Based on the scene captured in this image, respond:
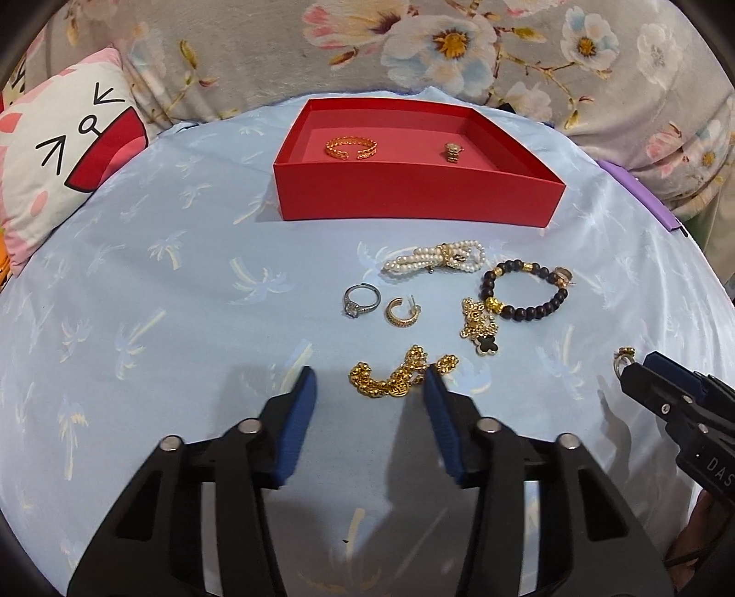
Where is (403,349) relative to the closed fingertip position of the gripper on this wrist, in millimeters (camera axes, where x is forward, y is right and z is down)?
(10, 18, -9)

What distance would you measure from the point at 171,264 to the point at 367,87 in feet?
1.56

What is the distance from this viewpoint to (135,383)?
11.3 centimetres

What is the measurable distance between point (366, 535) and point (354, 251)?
0.16 meters

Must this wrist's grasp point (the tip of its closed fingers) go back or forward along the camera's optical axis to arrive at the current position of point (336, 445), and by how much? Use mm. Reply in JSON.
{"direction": "back", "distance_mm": 23}

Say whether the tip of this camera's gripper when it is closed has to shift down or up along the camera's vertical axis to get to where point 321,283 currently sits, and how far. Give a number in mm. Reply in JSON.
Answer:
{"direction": "up", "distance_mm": 44}

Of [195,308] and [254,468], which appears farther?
[195,308]

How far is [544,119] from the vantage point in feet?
1.48

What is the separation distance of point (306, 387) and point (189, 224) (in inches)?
7.69

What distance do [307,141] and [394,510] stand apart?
1.217 ft

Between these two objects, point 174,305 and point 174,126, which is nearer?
point 174,305

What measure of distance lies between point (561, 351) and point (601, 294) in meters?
0.09

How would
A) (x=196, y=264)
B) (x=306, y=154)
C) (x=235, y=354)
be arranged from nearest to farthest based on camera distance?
(x=235, y=354)
(x=196, y=264)
(x=306, y=154)

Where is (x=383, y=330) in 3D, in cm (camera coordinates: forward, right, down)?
(14.7, 0.8, 1.7)

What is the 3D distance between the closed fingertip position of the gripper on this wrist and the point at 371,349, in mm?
13

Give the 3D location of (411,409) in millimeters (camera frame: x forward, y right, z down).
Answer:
(120, 20, 50)

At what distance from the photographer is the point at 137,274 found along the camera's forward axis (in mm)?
166

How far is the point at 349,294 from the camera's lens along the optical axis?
163mm

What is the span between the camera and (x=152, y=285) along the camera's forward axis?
0.524 ft

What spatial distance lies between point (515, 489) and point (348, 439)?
7.6 cm

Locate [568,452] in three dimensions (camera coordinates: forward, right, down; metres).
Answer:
(0.056, 0.057, 0.044)

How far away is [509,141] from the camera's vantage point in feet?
0.86

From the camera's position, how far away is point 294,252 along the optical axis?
0.18 metres

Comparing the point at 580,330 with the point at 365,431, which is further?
the point at 580,330

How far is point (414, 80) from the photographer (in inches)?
16.37

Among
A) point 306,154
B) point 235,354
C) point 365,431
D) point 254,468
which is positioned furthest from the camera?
point 306,154

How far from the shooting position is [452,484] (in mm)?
96
